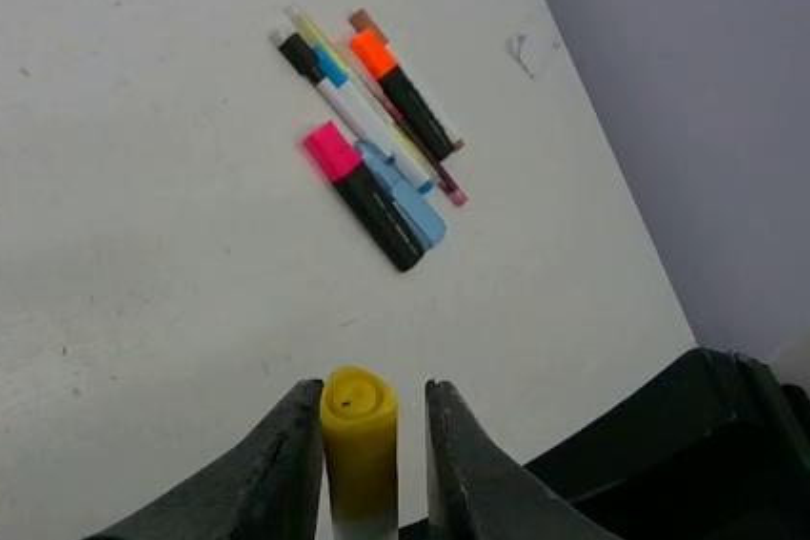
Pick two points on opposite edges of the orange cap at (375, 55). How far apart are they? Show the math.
Physical size ≈ 3.2 cm
Edge pixels: (358, 33), (387, 71)
Size in pixels = sqrt((387 - 358)^2 + (71 - 33)^2) = 48 px
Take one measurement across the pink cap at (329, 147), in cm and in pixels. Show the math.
Physical size ≈ 3.2 cm
Edge pixels: (315, 129), (347, 172)
Size in pixels = sqrt((347 - 315)^2 + (172 - 129)^2) = 54 px
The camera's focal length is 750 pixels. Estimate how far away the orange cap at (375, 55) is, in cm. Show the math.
Distance = focal length * physical size / size in pixels = 750 * 3.2 / 48 = 50.0 cm
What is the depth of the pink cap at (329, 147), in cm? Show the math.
Distance = focal length * physical size / size in pixels = 750 * 3.2 / 54 = 44.4 cm
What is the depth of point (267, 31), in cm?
46.9
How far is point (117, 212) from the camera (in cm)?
36.2
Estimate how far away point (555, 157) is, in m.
0.653
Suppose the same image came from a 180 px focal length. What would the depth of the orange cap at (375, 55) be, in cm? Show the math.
Distance = focal length * physical size / size in pixels = 180 * 3.2 / 48 = 12.0 cm
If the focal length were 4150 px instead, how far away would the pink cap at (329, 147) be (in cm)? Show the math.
Distance = focal length * physical size / size in pixels = 4150 * 3.2 / 54 = 245.9 cm
